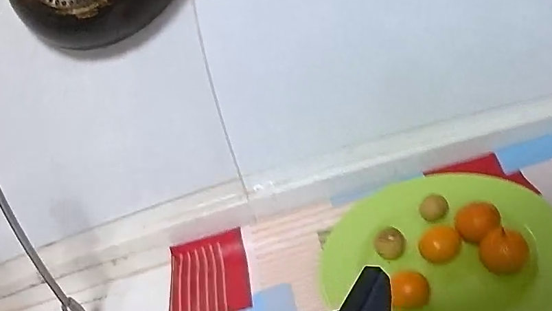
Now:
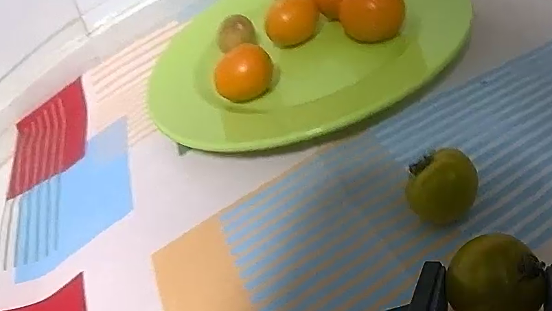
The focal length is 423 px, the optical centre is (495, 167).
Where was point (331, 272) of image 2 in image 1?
out of view
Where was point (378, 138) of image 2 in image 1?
out of view
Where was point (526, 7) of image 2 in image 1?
out of view
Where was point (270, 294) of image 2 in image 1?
out of view
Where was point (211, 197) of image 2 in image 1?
out of view
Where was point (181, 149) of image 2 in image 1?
out of view
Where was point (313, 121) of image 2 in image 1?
out of view
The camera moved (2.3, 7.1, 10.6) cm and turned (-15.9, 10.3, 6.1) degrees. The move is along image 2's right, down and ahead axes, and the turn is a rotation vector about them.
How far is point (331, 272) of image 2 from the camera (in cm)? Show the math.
In image 1: out of view, so can't triangulate
Depth by eye ≈ 15.0 cm
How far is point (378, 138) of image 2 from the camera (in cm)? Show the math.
In image 1: out of view, so can't triangulate
Depth by eye ≈ 19.8 cm
